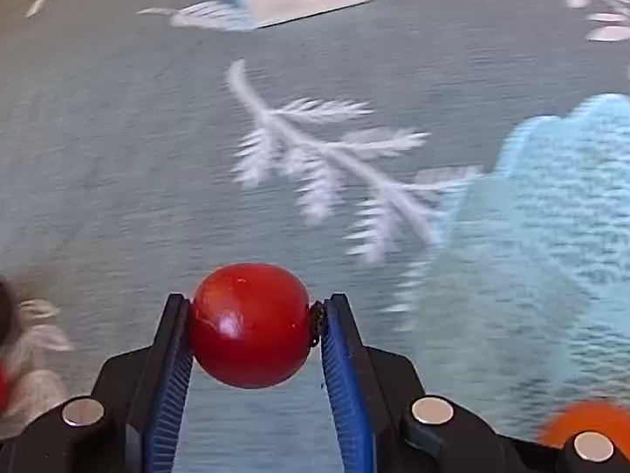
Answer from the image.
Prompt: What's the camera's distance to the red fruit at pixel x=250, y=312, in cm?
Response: 11.5 centimetres

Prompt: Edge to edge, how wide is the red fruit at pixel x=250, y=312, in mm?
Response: 27 millimetres

